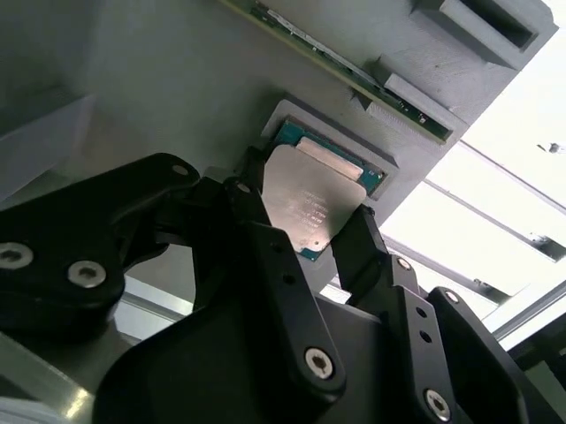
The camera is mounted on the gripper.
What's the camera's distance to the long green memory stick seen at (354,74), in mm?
I'd say 121 millimetres.
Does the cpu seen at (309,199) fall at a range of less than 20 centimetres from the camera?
Yes
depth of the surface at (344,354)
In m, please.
Maybe 0.075 metres.
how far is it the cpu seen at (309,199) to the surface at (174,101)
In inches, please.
It comes to 2.7 inches.
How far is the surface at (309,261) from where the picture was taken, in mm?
Maybe 179 millimetres.
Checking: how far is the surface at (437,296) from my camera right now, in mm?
The depth is 110 millimetres.
